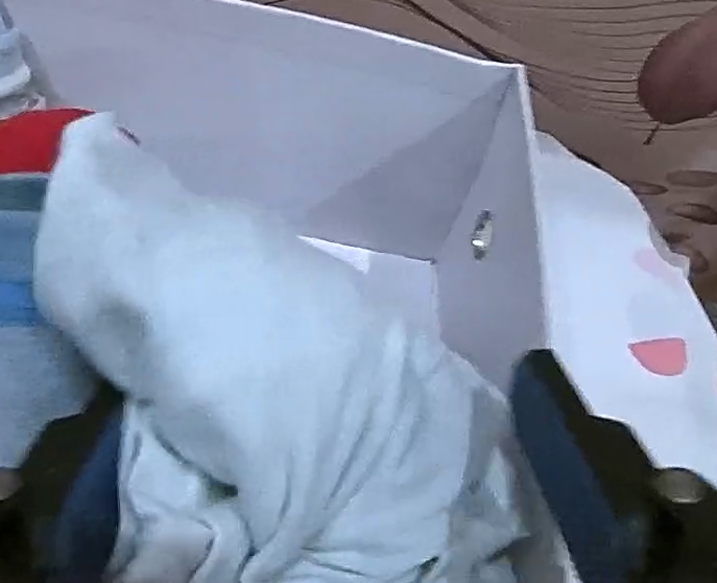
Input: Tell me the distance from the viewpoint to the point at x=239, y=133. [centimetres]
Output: 25.0 centimetres, roughly.
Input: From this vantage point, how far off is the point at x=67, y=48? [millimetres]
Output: I'd estimate 223 millimetres.
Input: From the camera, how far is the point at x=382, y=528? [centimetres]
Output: About 9.9 centimetres from the camera.
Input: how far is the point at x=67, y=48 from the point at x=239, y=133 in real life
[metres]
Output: roughly 0.079 metres
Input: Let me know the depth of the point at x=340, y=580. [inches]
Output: Roughly 3.7 inches.
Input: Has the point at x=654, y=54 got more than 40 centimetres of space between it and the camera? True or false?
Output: false
